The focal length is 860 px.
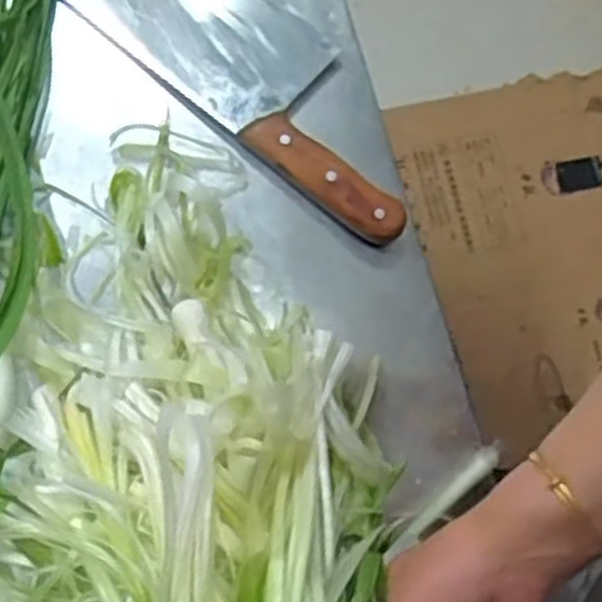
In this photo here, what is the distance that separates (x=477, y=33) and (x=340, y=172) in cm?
106.2

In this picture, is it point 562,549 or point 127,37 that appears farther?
point 127,37

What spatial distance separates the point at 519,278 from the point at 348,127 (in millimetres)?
931

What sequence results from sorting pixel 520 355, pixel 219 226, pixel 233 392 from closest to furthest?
1. pixel 233 392
2. pixel 219 226
3. pixel 520 355

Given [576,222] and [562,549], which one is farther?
[576,222]

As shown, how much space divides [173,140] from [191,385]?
0.18 meters

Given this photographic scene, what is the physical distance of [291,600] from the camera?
451 mm

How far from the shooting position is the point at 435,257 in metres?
1.46

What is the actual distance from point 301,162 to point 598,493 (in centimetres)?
28.0

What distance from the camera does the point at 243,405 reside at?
51.3cm

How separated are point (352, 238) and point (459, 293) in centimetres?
89.3

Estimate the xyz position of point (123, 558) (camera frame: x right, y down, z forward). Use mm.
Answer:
(-96, 139, 453)

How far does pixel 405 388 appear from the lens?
59.4 cm

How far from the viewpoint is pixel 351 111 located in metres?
0.61

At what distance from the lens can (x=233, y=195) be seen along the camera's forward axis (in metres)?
0.60

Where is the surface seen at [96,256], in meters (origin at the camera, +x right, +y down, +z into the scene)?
(-0.139, -0.030, 0.576)

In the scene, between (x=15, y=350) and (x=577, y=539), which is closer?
(x=577, y=539)

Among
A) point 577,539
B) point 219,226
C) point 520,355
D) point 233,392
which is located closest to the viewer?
point 577,539

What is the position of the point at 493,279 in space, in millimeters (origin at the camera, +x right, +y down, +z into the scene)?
(313, -34, 1473)

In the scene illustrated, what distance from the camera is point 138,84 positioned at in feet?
2.01

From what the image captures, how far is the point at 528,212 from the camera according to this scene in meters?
1.50

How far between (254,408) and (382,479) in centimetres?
9.0

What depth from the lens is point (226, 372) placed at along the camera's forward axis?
517mm
